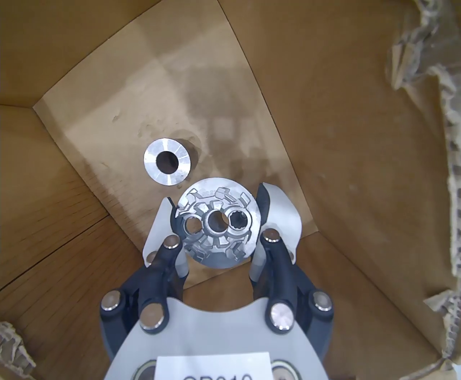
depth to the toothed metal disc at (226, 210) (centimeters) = 11.0
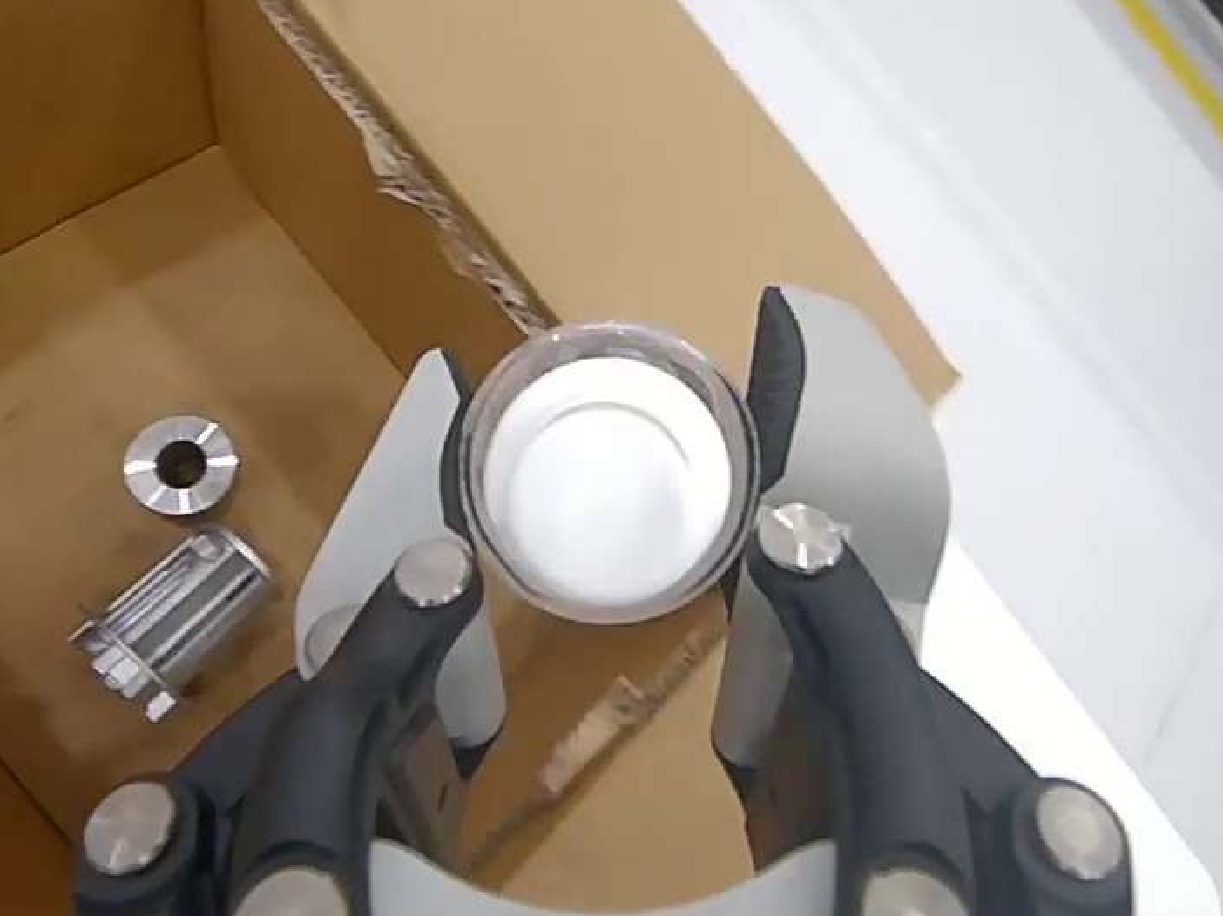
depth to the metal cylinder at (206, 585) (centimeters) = 31.9
